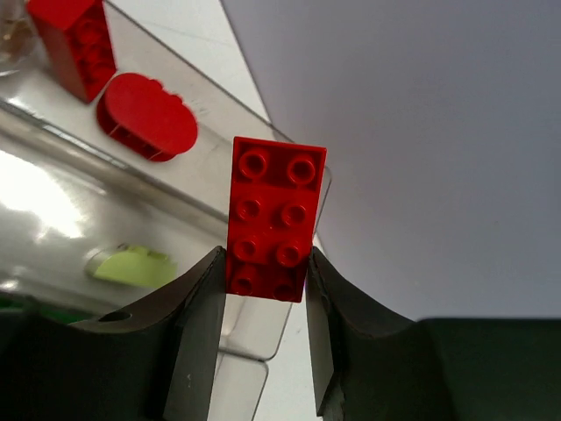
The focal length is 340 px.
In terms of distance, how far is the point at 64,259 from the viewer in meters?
0.220

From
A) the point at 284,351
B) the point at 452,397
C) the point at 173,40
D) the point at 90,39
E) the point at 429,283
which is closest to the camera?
the point at 452,397

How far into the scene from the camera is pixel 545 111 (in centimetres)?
18.1

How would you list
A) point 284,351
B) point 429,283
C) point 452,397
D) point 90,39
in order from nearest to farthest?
point 452,397, point 90,39, point 429,283, point 284,351

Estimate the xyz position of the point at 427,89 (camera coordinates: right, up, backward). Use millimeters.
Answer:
(94, 81, -219)

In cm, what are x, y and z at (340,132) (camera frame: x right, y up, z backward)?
(4.9, 6.9, -28.3)

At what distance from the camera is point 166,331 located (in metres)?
0.069

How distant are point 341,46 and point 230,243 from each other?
184 mm

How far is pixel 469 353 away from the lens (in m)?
0.032

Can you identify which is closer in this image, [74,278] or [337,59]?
[74,278]

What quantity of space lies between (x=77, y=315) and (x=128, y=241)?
0.186 ft

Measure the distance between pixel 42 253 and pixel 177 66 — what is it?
5.71 inches

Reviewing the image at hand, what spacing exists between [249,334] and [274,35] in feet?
0.810

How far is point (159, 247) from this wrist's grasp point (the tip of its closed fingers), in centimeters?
13.9

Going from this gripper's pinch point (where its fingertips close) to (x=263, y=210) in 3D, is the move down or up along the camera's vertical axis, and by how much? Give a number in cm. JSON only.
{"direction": "up", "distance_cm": 1.9}

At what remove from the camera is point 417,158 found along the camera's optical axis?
0.806ft

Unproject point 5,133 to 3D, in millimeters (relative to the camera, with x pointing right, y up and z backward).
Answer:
(-164, 49, -203)

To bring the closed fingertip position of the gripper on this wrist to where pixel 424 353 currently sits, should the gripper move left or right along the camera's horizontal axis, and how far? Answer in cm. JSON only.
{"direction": "right", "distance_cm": 2.1}

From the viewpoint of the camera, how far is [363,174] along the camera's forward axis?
0.941ft

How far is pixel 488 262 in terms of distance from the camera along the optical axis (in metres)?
0.245

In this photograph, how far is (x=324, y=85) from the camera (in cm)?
27.1

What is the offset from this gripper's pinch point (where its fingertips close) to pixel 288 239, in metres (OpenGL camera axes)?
(0.009, 0.008, 0.016)

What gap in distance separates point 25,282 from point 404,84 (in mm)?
271

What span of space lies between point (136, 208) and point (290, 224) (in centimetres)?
16.1

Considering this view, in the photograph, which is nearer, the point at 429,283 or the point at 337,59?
the point at 337,59

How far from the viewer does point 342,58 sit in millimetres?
250

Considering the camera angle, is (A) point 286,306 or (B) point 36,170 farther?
(A) point 286,306
